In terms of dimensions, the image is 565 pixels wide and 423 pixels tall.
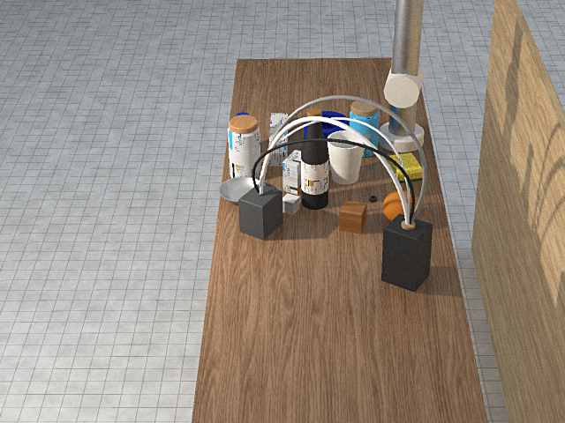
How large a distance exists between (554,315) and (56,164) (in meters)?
2.196

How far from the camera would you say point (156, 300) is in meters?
3.212

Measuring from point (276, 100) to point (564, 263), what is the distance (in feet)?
3.192

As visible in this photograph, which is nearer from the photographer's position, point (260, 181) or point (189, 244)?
point (260, 181)

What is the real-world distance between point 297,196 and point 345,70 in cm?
70.6

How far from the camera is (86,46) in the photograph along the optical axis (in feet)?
15.611

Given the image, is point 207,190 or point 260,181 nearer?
point 260,181

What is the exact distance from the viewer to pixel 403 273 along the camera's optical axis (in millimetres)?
2118

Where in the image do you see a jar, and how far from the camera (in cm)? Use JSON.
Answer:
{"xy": [244, 146], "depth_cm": 242.5}

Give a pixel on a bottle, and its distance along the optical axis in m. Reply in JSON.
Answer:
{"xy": [314, 166], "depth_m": 2.324}

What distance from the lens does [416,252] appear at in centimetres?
207.3

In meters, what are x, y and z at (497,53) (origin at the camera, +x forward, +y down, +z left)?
(2.909, -0.428, -0.581)

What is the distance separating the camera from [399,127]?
2572 mm

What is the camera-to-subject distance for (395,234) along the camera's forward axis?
2080mm

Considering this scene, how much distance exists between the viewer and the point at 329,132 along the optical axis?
8.464 feet

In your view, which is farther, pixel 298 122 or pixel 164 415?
pixel 164 415

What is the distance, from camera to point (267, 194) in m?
2.282

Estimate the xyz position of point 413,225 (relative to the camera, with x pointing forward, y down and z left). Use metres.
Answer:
(2.088, 0.027, -0.254)

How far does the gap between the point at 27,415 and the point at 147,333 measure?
1.415 ft
